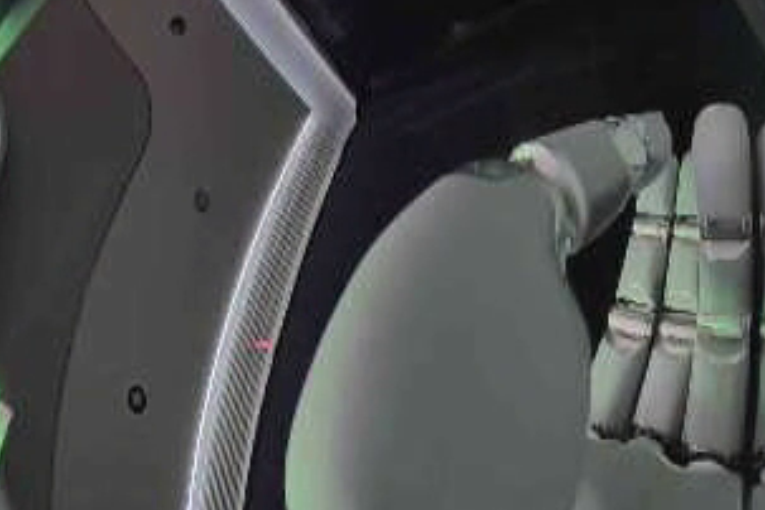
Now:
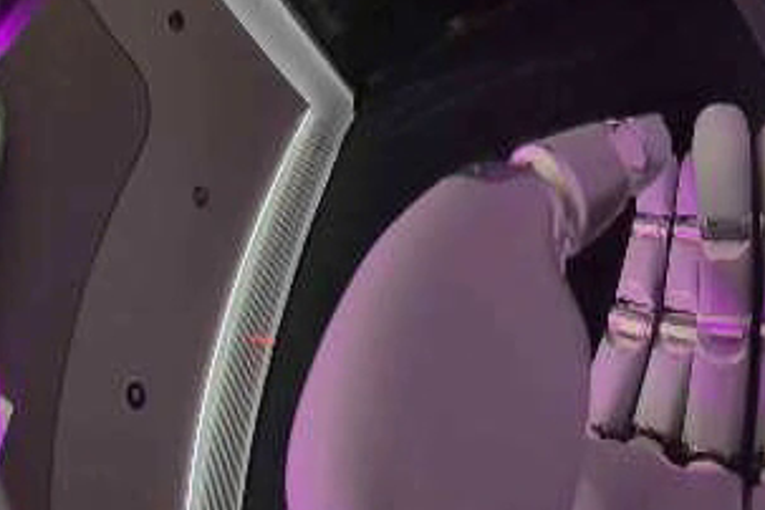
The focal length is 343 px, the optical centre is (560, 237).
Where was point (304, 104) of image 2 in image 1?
[305, 108]
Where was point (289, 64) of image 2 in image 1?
[290, 68]
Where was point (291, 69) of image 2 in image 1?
[293, 73]
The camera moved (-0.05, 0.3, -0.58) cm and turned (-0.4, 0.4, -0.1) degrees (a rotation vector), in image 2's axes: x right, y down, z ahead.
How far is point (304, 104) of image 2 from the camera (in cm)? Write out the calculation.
In image 1: (305, 108)
Lens distortion: too large to triangulate
Estimated depth ~ 159.6 cm
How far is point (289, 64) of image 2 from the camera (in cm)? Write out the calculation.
In image 1: (290, 68)
Lens distortion: too large to triangulate
Estimated depth ~ 147.8 cm
